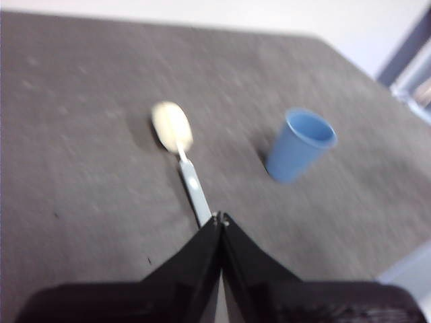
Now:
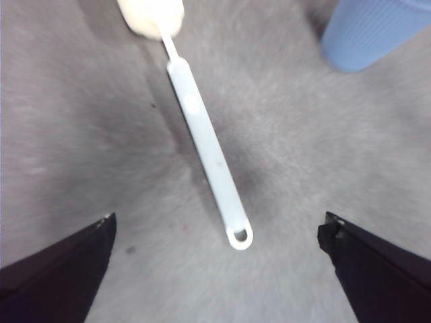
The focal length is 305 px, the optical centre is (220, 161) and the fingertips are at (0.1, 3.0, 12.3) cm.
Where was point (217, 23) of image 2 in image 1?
[207, 149]
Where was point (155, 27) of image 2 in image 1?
[176, 144]
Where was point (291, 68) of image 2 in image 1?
[249, 176]
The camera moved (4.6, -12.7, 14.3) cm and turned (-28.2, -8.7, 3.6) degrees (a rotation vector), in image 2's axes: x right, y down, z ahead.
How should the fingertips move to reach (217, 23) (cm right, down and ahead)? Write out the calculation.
Same point in image 1: (207, 149)
Lens distortion: small
With the camera's turn undone = (207, 149) rotated by (28.2, 8.7, -3.6) degrees = (250, -20)
Shift in y = -20 − 23 = -43 px
Pixels from centre = -20 − 161 = -181 px
Depth = (focal length × move down − pixels from centre × move ahead) ÷ shift = (305 × (-12.7) − (-181) × 14.3) ÷ (-43) = (-3873.5 − (-2588.3)) ÷ (-43) = -1285.2 ÷ (-43) = 29.9 cm
Right of the camera = (x − centre x) × depth ÷ focal length = (217 − 220) × 29.9 ÷ 305 = -0.3 cm
Down from the camera = (y − centre y) × depth ÷ focal length = (23 − 161) × 29.9 ÷ 305 = -13.5 cm
From the fingertips = (right, down, depth) − fingertips = (-0.3, -13.5, 29.9) − (0.1, 3.0, 12.3) = (-0.4, -16.5, 17.6) cm
Would the fingertips close on that exact spot? no
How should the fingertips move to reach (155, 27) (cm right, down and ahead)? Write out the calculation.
Same point in image 1: (176, 144)
Lens distortion: small
With the camera's turn undone = (176, 144) rotated by (28.2, 8.7, -3.6) degrees = (214, -22)
Shift in x = 214 − 155 = 59 px
Pixels from centre = 214 − 220 = -6 px
Depth = (focal length × move right − pixels from centre × move ahead) ÷ shift = (305 × 4.6 − (-6) × 14.3) ÷ 59 = (1403 − (-85.8)) ÷ 59 = 1488.8 ÷ 59 = 25.2 cm
Right of the camera = (x − centre x) × depth ÷ focal length = (155 − 220) × 25.2 ÷ 305 = -5.4 cm
Down from the camera = (y − centre y) × depth ÷ focal length = (27 − 161) × 25.2 ÷ 305 = -11.1 cm
From the fingertips = (right, down, depth) − fingertips = (-5.4, -11.1, 25.2) − (0.1, 3.0, 12.3) = (-5.5, -14.1, 12.9) cm
Would the fingertips close on that exact spot? no
